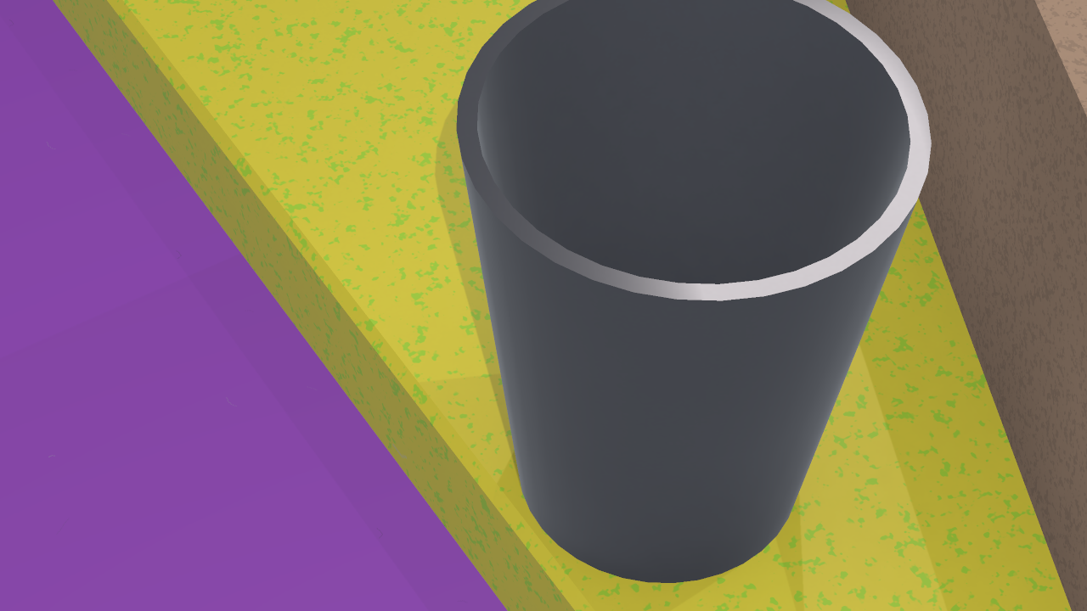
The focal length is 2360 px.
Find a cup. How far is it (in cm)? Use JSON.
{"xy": [681, 192], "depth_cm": 39.0}
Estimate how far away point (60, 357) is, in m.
1.21
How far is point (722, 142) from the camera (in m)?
0.38
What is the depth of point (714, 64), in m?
0.37
